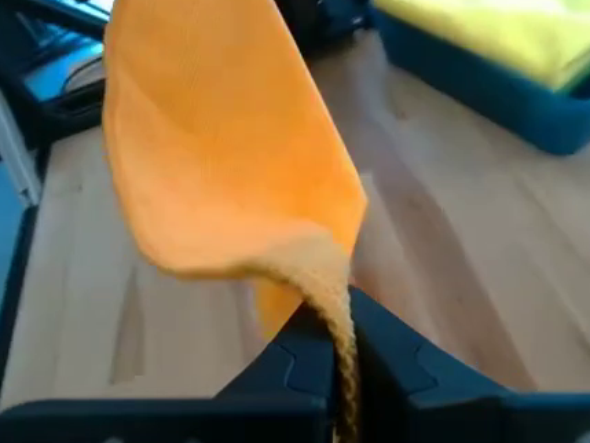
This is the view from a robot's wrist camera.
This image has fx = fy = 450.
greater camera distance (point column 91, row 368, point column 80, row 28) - Point column 80, row 28
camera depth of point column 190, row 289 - 40 cm
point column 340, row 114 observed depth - 49 cm
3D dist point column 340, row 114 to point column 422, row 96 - 9 cm
